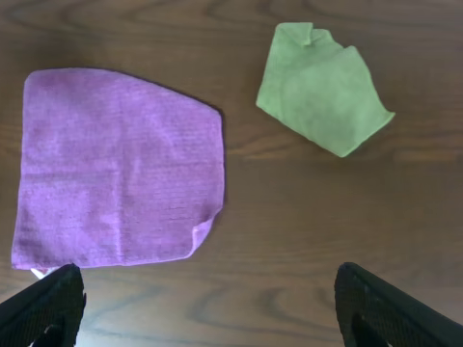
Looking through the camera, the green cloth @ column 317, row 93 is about 45.4 cm away.
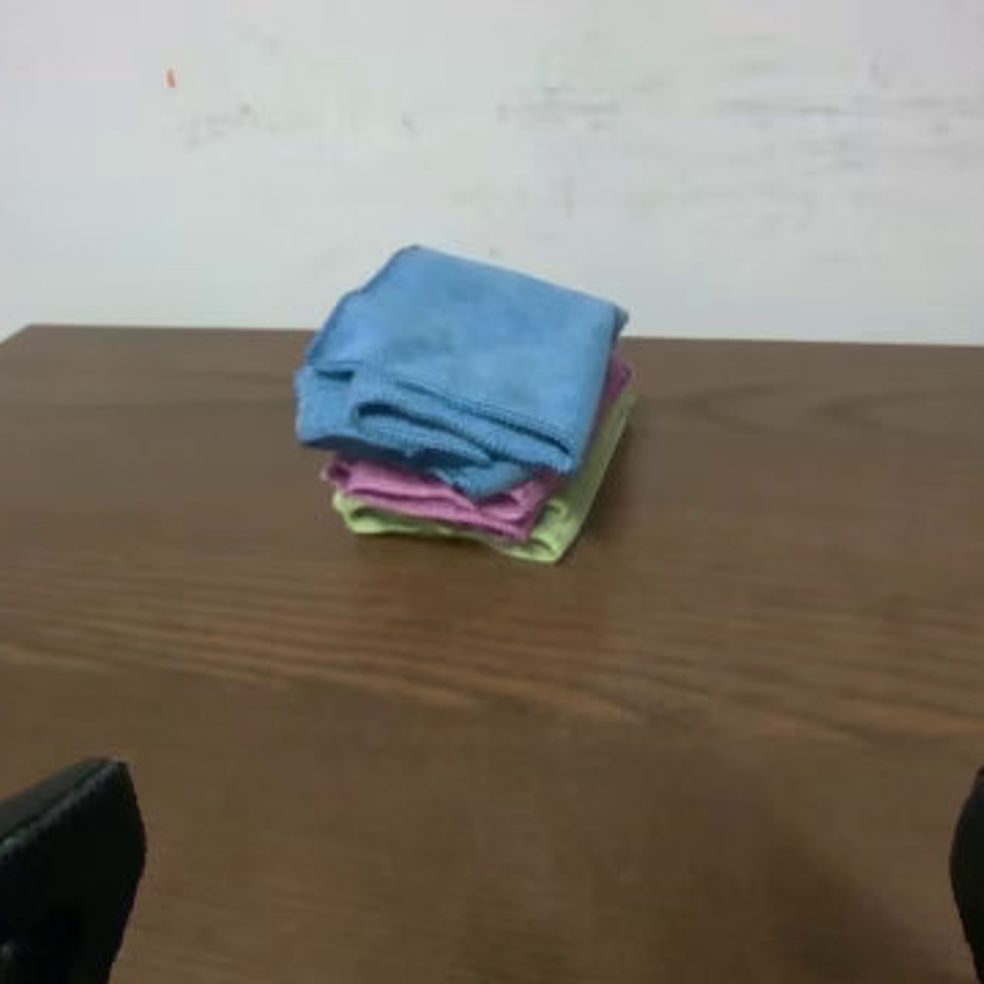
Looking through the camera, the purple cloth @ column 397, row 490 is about 38.9 cm away.
